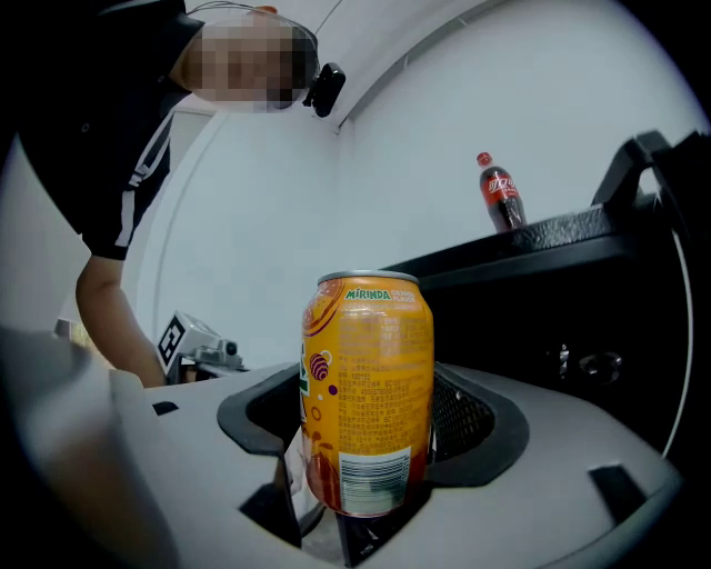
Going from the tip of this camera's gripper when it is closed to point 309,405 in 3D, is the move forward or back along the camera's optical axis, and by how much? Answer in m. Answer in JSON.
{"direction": "back", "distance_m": 0.031}

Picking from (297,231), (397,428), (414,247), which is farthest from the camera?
(297,231)

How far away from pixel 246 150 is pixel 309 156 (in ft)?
1.47

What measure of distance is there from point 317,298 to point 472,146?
2.514ft

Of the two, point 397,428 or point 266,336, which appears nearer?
point 397,428

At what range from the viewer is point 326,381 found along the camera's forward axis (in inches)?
2.82

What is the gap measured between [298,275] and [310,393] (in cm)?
87.1

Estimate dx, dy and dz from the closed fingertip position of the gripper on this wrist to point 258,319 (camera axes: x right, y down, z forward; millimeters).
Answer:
(-476, 125, 621)

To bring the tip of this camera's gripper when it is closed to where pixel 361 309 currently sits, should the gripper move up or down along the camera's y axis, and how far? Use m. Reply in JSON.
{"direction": "up", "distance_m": 0.041}

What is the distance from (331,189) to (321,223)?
12.44 inches

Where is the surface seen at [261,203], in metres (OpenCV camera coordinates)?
(-0.542, -0.439, 0.811)

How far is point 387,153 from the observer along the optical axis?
32.02 inches

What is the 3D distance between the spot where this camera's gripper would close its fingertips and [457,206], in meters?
0.62

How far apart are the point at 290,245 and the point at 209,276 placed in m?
0.44

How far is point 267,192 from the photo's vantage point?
2.742ft

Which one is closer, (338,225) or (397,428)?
(397,428)

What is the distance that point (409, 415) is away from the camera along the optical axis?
0.07m

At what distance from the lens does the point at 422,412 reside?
0.247 feet

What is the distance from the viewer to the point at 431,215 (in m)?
0.59

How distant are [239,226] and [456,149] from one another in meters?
1.04

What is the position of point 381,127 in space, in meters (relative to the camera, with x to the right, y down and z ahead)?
(0.152, -1.036, 0.876)

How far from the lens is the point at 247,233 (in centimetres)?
74.9

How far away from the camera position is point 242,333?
0.67 meters

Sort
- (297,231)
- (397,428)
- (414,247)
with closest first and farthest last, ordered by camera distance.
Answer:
(397,428)
(414,247)
(297,231)

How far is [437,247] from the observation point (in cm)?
56.2

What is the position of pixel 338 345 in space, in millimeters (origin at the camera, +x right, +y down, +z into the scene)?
(-9, 28, 73)
